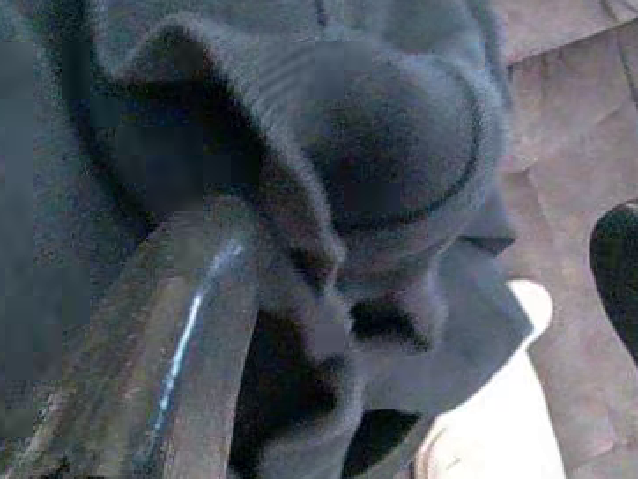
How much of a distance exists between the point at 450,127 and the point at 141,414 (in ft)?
0.18

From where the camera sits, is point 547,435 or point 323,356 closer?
point 323,356

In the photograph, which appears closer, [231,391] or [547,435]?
[231,391]

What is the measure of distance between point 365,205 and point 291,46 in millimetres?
23

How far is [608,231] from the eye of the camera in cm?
10.0

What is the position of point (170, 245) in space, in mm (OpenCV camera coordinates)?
(-15, 1, 74)

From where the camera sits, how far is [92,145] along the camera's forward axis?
0.09 meters

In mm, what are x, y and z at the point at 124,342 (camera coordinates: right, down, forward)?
(-17, 9, 62)

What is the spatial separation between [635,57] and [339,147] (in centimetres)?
96.0

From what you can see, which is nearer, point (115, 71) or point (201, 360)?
point (201, 360)

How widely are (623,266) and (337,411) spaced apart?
0.04 metres

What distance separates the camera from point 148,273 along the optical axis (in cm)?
7.0

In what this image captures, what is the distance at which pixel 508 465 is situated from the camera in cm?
71.6

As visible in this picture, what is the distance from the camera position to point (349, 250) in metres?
0.10

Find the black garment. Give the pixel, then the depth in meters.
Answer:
(358, 134), 0.093 meters

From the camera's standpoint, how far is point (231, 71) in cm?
8.5

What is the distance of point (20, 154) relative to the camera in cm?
8.9

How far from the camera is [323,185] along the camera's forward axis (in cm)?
9.7
